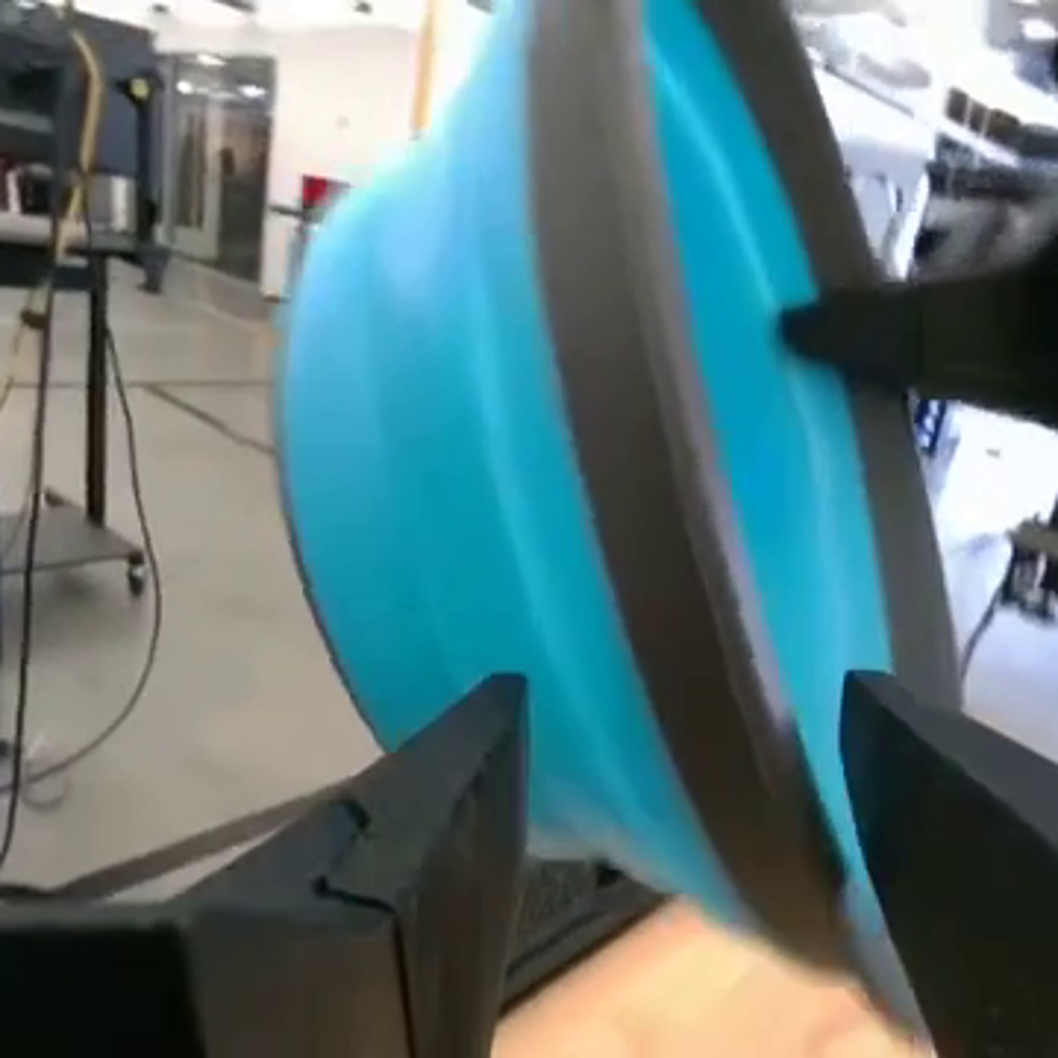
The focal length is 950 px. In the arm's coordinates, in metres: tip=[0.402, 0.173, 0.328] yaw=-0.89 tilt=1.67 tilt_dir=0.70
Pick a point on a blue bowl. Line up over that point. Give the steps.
Blue bowl: at (586, 474)
Spot straight below the gripper: (653, 817)
Error right in the image ≈ -0.016 m
Error up in the image ≈ -0.005 m, after correcting for the viewing angle (in raw pixels, the point is above the landing spot)
Image right, in the arm's axes = (cos(yaw), sin(yaw)) = (cos(-0.89), sin(-0.89)) = (0.629, -0.777)
Image up, in the arm's axes = (-sin(yaw), cos(yaw)) = (0.777, 0.629)
Move = error right × image right + error up × image up = -0.016 × (0.629, -0.777) + (-0.005) × (0.777, 0.629) = (-0.014, 0.009) m
New position = tip + move = (0.402, 0.173) + (-0.014, 0.009) = (0.388, 0.182) m
Distance to move = √((-0.014)² + 0.009²) = 0.017 m
Lined up before the move (within 0.02 m)? 0.017 < 0.02, so yes
